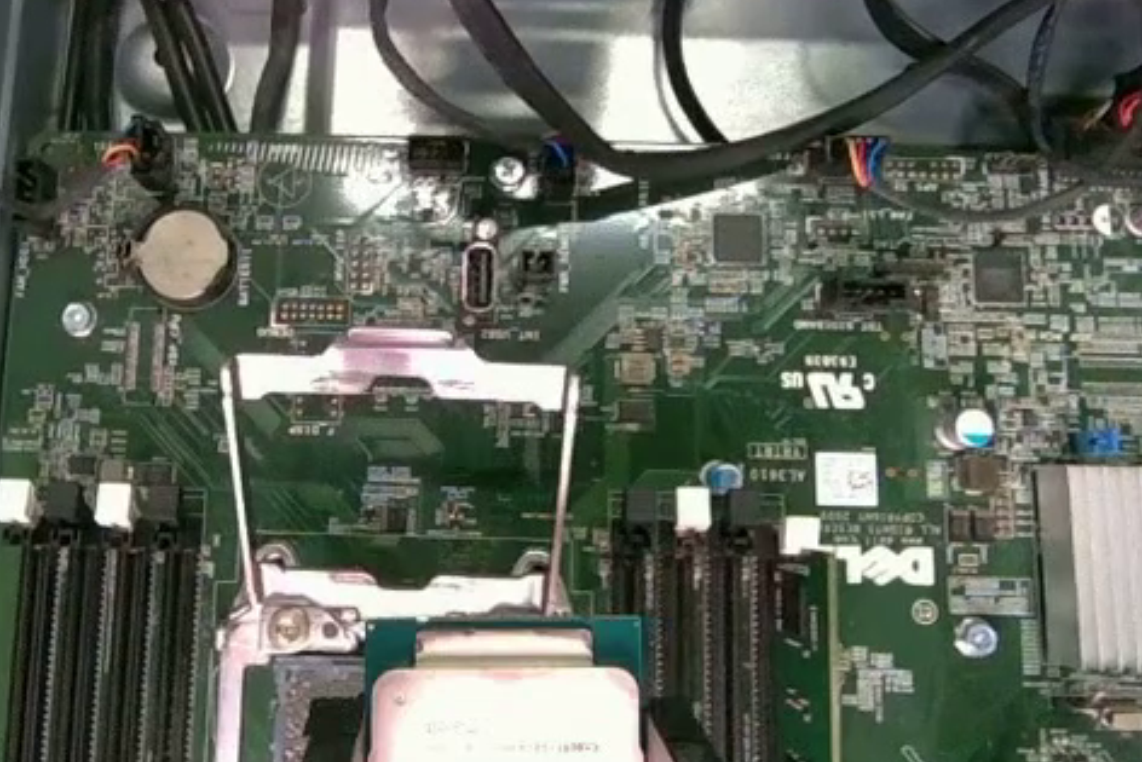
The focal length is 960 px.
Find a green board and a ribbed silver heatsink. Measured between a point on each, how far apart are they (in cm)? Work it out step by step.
Green board: pixel (410, 480), depth ≈ 20.7 cm
Ribbed silver heatsink: pixel (1133, 562), depth ≈ 19.2 cm
Difference across the image ≈ 14.8 cm
Depth difference = 20.7 − 19.2 = 1.5 cm
Distance = √(difference across the image² + depth difference²) = √(14.8² + 1.5²) = 14.9 cm
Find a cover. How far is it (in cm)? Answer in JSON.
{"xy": [400, 385], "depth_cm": 20.8}
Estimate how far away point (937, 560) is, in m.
0.203
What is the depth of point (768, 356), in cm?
21.0
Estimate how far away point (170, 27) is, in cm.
23.2
